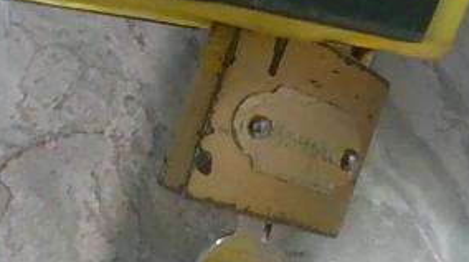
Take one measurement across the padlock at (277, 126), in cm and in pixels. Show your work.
Real size ≈ 2.8 cm
Edges: (188, 98), (366, 155)
Apparent size = √((366 − 188)² + (155 − 98)²) = 187 px
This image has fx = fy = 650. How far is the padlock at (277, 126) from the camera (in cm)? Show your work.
Distance from the camera = focal length × real size ÷ apparent size = 650 × 2.8 ÷ 187 = 9.7 cm
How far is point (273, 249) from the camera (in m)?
0.104
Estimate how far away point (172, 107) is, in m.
0.123
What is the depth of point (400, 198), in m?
0.115
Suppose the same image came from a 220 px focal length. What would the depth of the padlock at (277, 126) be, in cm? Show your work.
Distance from the camera = focal length × real size ÷ apparent size = 220 × 2.8 ÷ 187 = 3.3 cm
